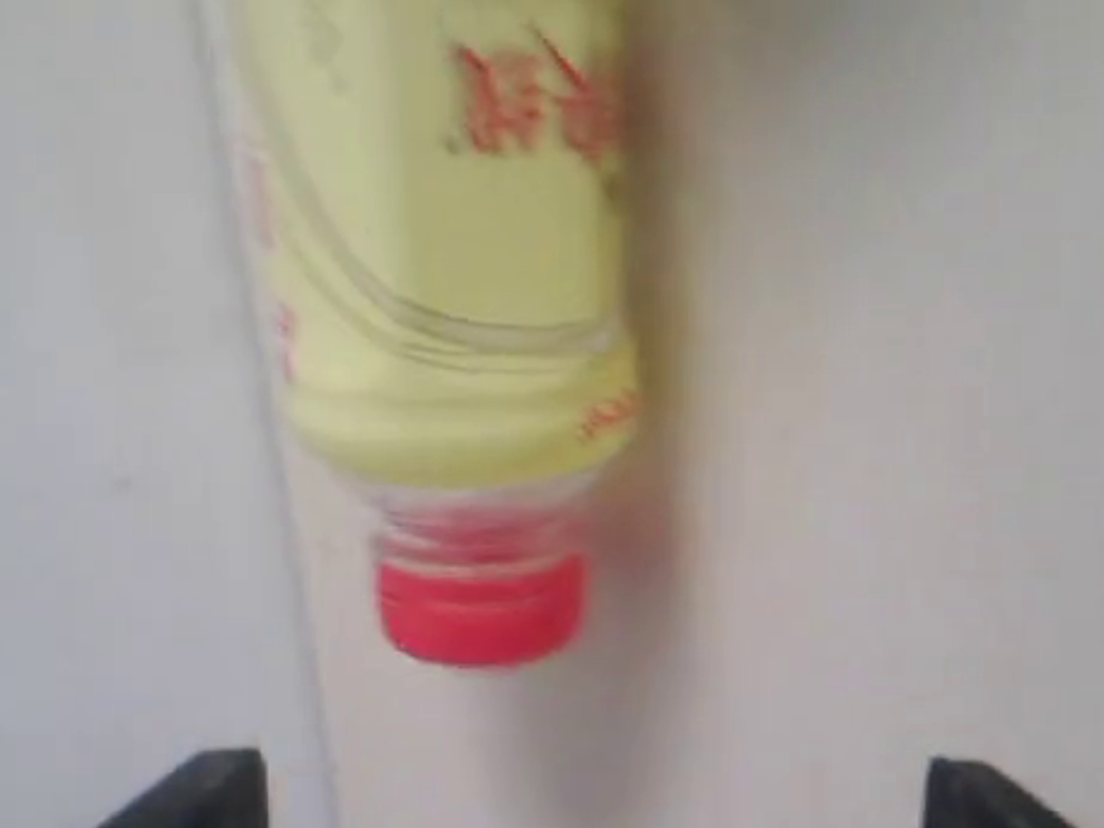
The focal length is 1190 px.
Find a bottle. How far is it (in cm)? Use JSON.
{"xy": [438, 167], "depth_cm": 16.9}
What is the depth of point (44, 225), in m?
0.273
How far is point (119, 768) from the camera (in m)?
0.315
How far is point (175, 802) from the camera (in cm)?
10.2
